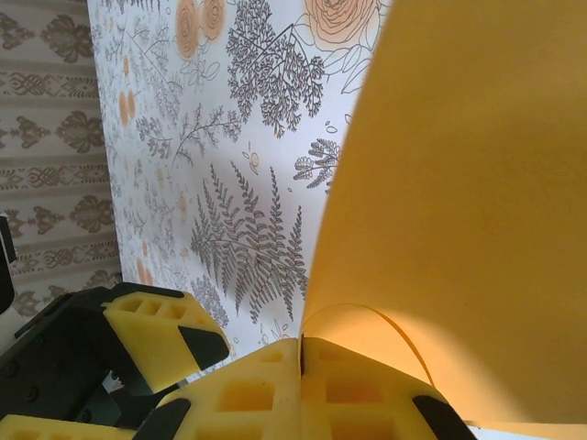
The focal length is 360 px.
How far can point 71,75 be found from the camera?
0.562 metres

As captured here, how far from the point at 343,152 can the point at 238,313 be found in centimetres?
14.6

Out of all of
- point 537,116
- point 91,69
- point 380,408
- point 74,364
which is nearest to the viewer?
point 380,408

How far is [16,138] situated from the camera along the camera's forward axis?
0.539 metres

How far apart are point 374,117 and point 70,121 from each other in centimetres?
61.3

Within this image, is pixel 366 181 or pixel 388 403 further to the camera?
pixel 366 181

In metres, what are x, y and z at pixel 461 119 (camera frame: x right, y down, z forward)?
(0.046, -0.028, 0.099)

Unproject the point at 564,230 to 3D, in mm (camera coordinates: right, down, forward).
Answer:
(64, 3, 84)

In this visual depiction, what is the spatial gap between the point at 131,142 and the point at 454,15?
38.3 centimetres

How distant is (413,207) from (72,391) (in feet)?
0.595

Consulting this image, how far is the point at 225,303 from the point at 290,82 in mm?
162

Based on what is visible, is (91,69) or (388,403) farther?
(91,69)

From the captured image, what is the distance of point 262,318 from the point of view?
0.212m

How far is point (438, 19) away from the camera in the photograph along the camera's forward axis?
0.099m

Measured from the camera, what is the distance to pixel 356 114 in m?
0.128

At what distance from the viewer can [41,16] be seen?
524mm

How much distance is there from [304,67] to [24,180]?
595 mm

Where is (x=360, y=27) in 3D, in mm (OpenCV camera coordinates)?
(22, -65, 121)

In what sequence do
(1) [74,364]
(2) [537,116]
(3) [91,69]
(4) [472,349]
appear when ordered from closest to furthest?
(2) [537,116]
(4) [472,349]
(1) [74,364]
(3) [91,69]

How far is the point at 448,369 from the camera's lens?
11.8cm

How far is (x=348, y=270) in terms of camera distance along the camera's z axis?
14.1 centimetres

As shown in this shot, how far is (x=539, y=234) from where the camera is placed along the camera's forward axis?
0.088 metres

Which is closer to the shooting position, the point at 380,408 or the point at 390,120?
the point at 380,408
